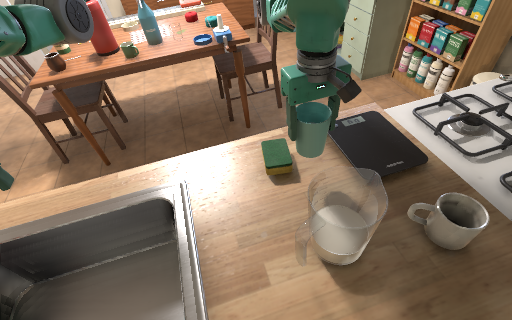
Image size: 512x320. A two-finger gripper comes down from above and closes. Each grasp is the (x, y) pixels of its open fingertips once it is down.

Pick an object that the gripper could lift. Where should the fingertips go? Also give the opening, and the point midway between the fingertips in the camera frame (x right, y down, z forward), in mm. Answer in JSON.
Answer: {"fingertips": [[260, 161], [293, 156]], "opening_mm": 85, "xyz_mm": [52, -2, 681]}

